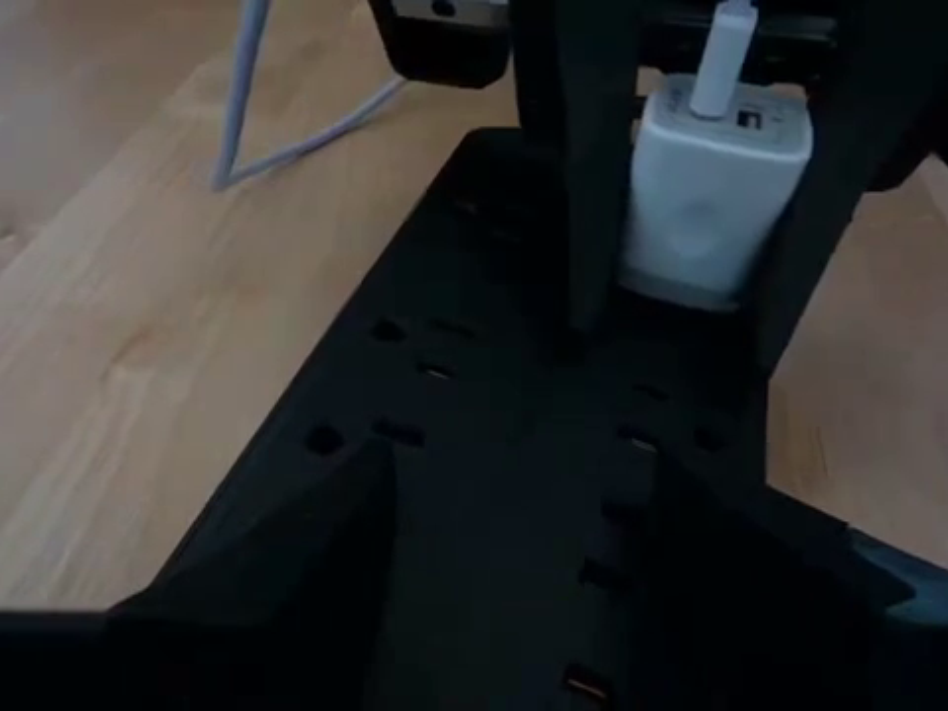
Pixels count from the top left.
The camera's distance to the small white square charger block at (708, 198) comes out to 105 millimeters.
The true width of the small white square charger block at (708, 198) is 25 millimeters.
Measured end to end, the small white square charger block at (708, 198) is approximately 36 millimeters.
